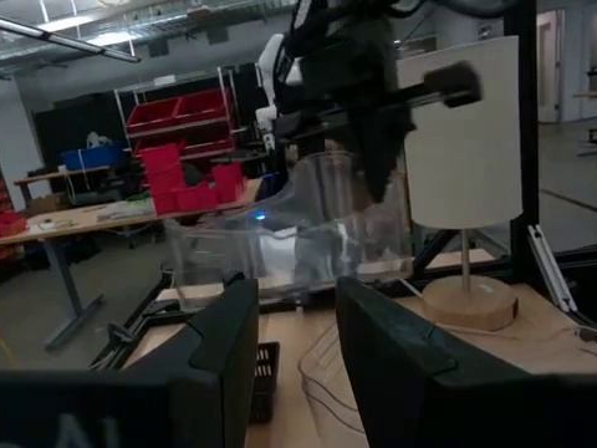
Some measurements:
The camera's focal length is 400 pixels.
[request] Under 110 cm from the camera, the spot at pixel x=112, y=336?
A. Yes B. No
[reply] A. Yes
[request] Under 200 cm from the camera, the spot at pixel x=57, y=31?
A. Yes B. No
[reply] B. No
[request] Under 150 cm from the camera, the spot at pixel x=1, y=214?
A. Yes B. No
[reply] B. No
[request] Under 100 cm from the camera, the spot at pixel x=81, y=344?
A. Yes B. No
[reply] B. No
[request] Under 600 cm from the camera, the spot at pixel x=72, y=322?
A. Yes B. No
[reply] A. Yes
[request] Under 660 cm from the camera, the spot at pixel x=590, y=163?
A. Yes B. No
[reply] A. Yes
